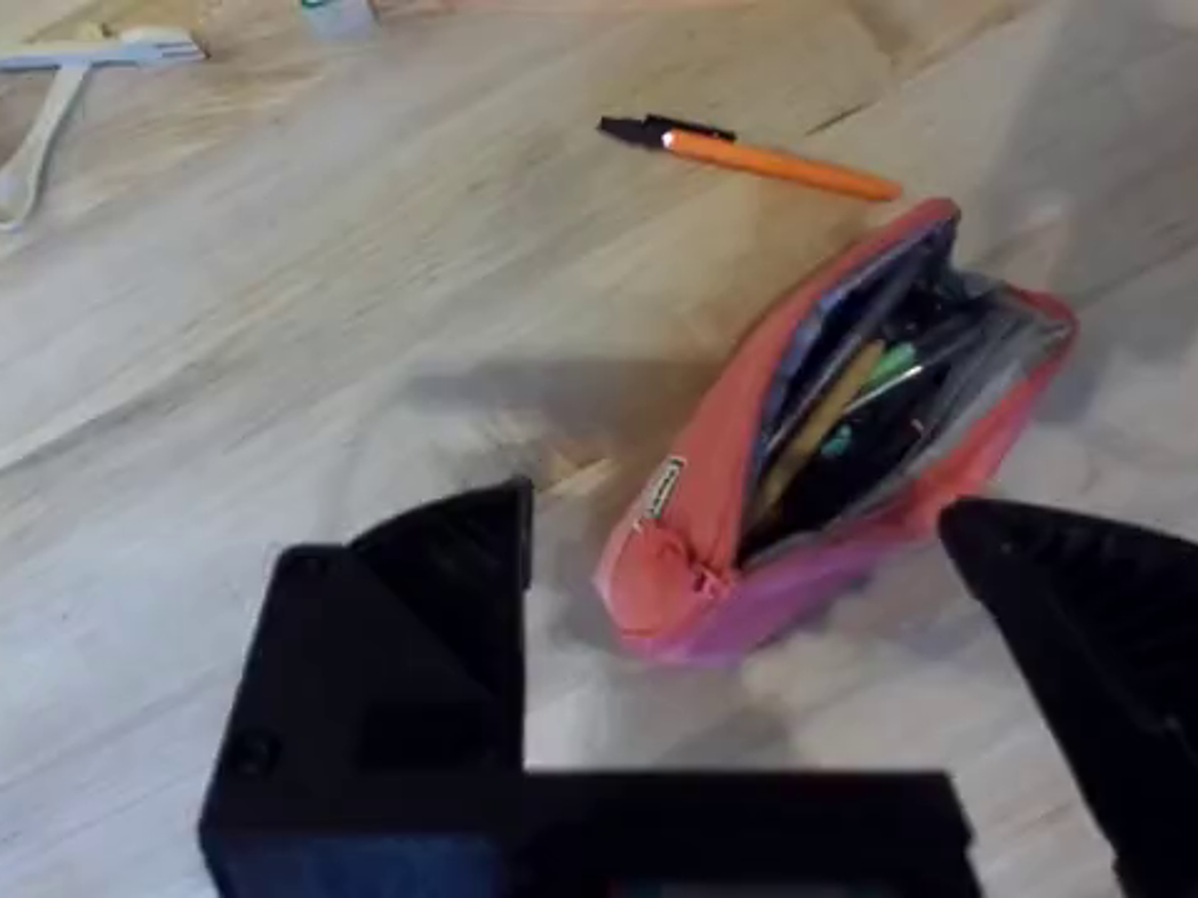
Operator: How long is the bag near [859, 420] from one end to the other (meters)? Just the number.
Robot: 0.221
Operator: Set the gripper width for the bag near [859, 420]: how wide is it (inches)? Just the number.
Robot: 4.0
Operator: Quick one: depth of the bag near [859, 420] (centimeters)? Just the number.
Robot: 39.8
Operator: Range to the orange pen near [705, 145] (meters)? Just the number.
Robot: 0.430
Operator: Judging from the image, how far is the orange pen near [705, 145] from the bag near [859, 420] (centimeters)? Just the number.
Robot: 14.9
